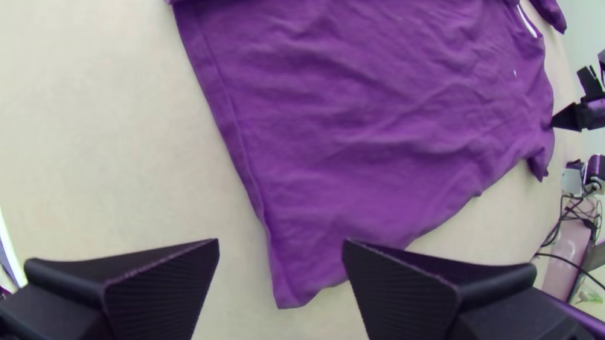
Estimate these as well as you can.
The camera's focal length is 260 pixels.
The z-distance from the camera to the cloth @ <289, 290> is 19.3 cm.
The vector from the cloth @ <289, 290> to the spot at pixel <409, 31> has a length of 26.5 cm.
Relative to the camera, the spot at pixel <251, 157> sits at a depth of 18.6 cm.
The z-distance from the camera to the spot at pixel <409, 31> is 21.4 cm.
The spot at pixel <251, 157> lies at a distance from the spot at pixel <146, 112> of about 9.1 cm.
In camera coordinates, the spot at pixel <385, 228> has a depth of 21.7 cm.
